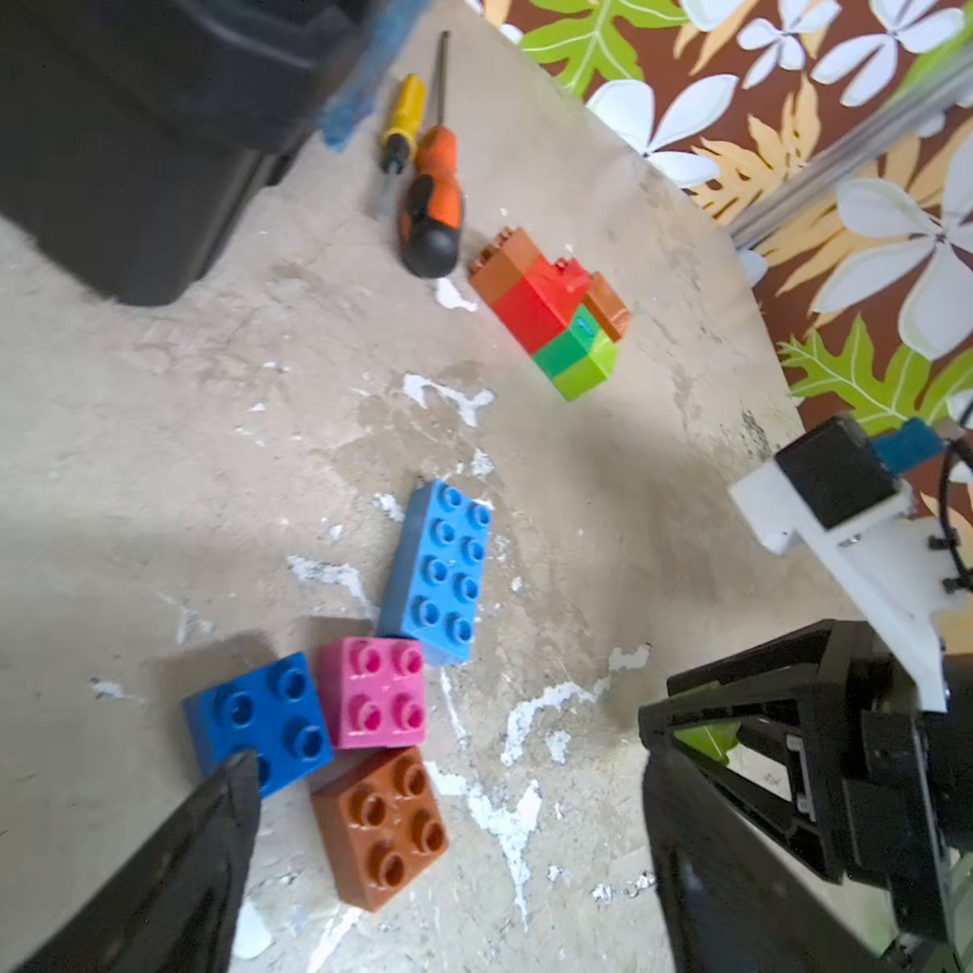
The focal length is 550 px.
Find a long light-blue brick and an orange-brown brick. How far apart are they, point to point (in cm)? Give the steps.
Long light-blue brick: pixel (439, 573), depth ≈ 21.1 cm
Orange-brown brick: pixel (380, 827), depth ≈ 16.0 cm
Gap across the image ≈ 6.4 cm
Depth gap = 21.1 - 16.0 = 5.1 cm
Distance = √(gap across the image² + depth gap²) = √(6.4² + 5.1²) = 8.2 cm
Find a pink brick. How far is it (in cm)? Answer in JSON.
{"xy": [375, 691], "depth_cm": 17.8}
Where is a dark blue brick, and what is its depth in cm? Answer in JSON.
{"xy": [259, 723], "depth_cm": 15.3}
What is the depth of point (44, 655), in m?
0.14
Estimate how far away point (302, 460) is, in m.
0.21
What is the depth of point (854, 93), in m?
0.65
